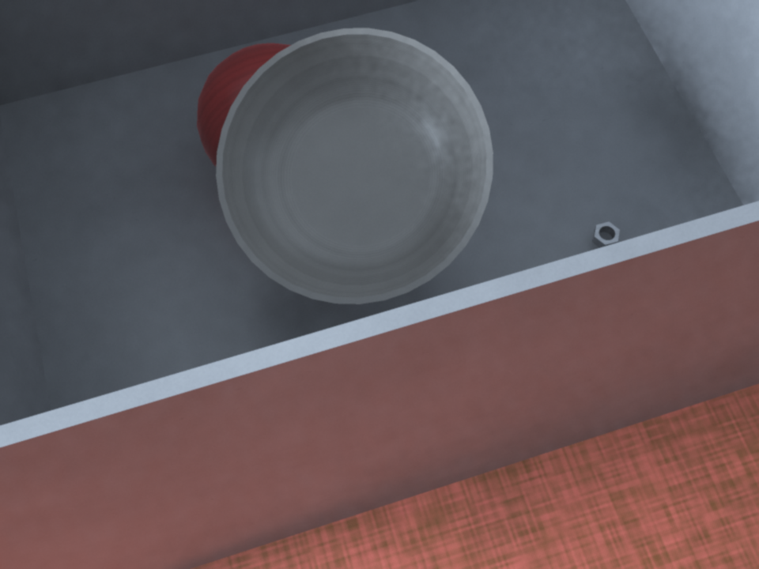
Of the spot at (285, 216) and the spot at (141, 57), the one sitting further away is the spot at (141, 57).
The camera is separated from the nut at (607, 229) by 49.5 centimetres.
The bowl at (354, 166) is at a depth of 44.5 centimetres.
